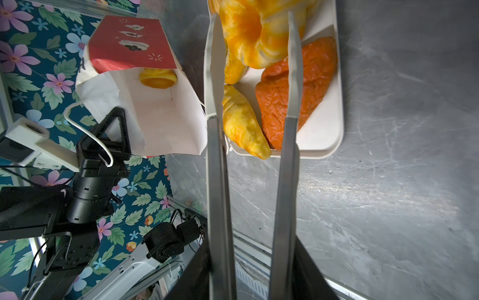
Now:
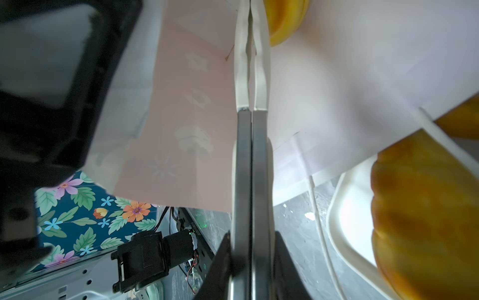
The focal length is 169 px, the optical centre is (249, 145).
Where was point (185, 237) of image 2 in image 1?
[191, 221]
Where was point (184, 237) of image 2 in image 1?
[191, 222]
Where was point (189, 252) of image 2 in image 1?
[196, 229]
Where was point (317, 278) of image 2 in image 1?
[243, 177]
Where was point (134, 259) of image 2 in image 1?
[158, 237]
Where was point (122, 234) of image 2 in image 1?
hidden
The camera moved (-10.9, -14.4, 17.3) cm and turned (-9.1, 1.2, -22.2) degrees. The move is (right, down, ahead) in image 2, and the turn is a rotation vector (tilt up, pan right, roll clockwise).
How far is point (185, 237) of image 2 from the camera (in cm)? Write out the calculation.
Match in image 1: (191, 221)
Lens distortion: small, but non-square pixels can throw off triangulation
Depth by eye ≈ 38.6 cm
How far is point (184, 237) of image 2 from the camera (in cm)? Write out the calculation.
Match in image 1: (191, 222)
Lens distortion: small
With the camera's turn undone = (191, 222) rotated by (9.1, -1.2, 22.2) degrees = (171, 166)
Parallax in y = 166 − 237 = -71 px
Pixels from centre = 166 − 145 = 21 px
Depth = (focal length × move down − pixels from centre × move ahead) ÷ parallax = (169 × (-14.4) − 21 × 17.3) ÷ (-71) = (-2433.6 − 363.3) ÷ (-71) = -2796.9 ÷ (-71) = 39.4 cm
